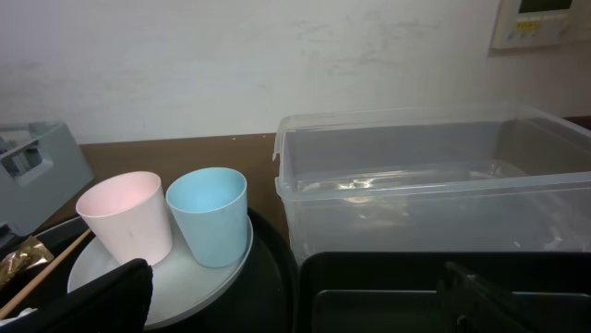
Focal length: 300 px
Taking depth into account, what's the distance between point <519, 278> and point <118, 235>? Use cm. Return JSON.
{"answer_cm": 36.8}
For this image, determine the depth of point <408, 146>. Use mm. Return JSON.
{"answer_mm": 426}
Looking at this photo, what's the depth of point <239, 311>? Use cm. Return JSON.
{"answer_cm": 27.0}
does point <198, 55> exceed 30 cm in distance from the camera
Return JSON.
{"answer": true}
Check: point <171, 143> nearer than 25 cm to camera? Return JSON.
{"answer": false}
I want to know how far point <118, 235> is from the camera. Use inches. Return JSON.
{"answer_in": 11.0}
